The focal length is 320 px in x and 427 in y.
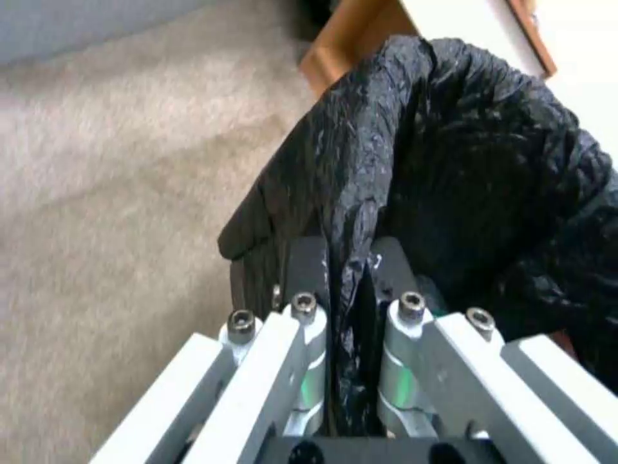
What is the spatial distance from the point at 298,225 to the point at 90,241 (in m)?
0.32

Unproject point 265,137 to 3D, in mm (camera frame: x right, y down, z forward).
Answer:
(-86, -144, 646)

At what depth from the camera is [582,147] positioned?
18.0 cm

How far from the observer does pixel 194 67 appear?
1.881ft

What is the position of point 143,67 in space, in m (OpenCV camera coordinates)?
(-0.258, -0.193, 0.493)

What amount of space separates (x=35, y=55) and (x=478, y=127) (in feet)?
1.54

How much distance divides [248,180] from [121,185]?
214 mm

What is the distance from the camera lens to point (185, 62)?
0.56m

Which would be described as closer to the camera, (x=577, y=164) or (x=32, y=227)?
(x=577, y=164)

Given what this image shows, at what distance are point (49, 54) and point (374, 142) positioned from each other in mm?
447

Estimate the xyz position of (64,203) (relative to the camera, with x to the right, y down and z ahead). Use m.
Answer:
(-0.272, -0.023, 0.348)

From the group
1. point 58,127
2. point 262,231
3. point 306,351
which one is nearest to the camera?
point 306,351

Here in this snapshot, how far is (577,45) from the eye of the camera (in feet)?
2.78

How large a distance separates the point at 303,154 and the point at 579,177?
0.547ft

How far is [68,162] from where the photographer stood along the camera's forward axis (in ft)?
1.20

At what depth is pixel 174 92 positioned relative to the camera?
518 mm

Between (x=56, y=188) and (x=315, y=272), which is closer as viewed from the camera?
(x=315, y=272)

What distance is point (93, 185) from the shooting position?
0.38 meters

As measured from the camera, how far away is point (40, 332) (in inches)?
11.64

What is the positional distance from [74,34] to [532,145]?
1.611ft

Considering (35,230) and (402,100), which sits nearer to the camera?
(402,100)

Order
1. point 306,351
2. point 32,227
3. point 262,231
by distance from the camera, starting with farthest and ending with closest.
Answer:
point 32,227 > point 262,231 > point 306,351

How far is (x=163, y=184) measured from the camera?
1.457ft
